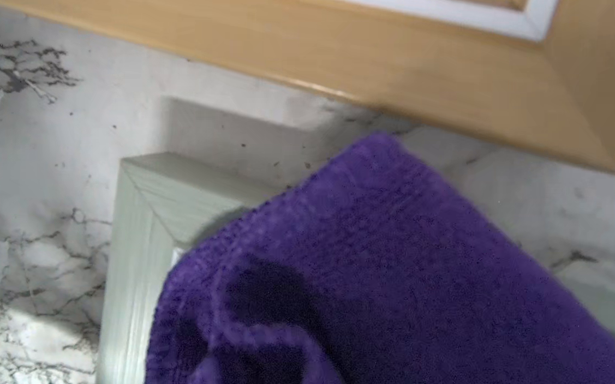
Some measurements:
Input: Could you estimate how far pixel (272, 160) is from the camera? Write numbers in words.
Output: ten centimetres
Input: Camera-to-pixel (305, 23) range? Write numbers in words.
Output: seven centimetres
Input: is pixel (565, 310) closer than 10 centimetres to the camera
Output: yes
Input: So how far away from us is pixel (351, 31) in this picture? Write numbers in words.
Output: seven centimetres
Input: Measure how far pixel (305, 23) and pixel (565, 310) are from each other. Write numbers in words.
Output: eight centimetres
Input: How far does the camera sit from pixel (36, 144)? Write numbers in words.
Output: twelve centimetres
Input: What's the range from the camera to pixel (179, 347)? Write numbers in words.
Output: nine centimetres
